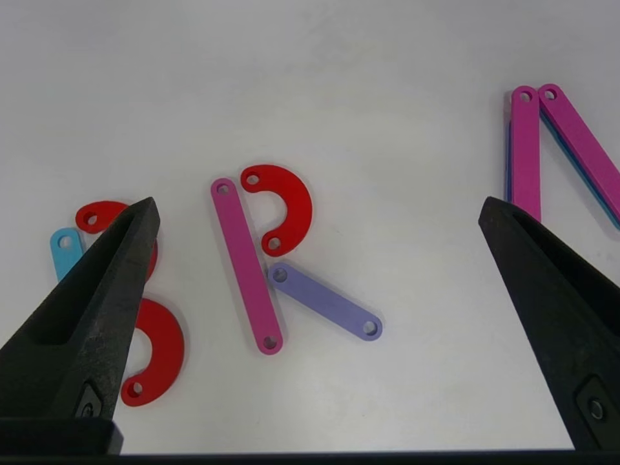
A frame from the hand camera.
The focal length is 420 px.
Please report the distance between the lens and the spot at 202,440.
269 mm.
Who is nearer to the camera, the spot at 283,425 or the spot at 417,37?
The spot at 283,425.
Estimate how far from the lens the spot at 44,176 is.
304 mm.
